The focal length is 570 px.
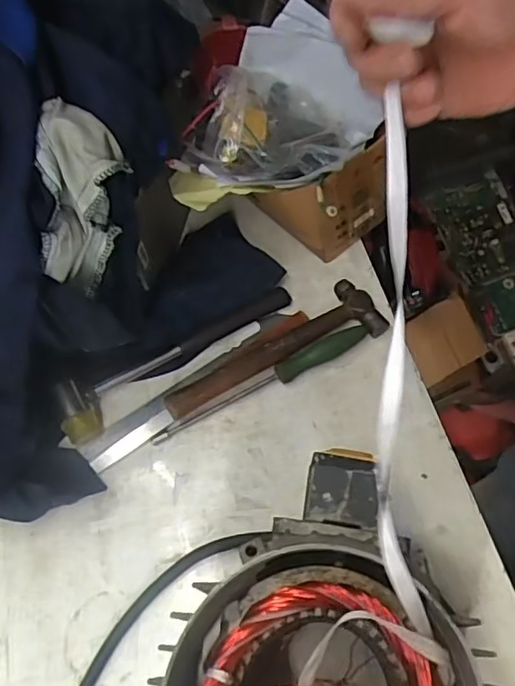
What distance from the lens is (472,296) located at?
1104 mm

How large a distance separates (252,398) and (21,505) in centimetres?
23.2

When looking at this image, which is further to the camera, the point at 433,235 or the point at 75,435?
the point at 433,235

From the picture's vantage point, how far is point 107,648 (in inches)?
19.28

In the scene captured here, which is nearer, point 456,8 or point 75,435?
point 456,8

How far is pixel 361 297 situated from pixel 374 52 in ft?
1.168

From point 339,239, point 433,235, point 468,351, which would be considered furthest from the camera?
point 433,235

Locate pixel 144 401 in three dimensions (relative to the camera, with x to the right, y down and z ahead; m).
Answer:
(-0.118, 0.061, 0.605)

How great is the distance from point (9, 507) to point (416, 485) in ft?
1.220

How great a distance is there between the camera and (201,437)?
0.573 metres

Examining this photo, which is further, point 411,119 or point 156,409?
point 156,409

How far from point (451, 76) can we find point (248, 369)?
353 millimetres

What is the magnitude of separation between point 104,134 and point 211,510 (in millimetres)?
338

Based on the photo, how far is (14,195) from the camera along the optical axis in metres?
0.404

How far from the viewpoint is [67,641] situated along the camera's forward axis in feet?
1.623

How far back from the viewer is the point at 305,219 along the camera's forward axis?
61.5cm

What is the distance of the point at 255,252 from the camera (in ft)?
2.144

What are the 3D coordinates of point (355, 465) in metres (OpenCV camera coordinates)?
(0.070, 0.087, 0.398)

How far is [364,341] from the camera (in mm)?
602

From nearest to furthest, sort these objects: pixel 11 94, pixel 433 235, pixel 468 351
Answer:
1. pixel 11 94
2. pixel 468 351
3. pixel 433 235

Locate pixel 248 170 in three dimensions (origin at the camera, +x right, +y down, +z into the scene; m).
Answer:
(-0.008, -0.172, 0.562)

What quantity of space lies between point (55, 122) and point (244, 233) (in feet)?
0.994

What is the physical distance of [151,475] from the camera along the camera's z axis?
0.558m
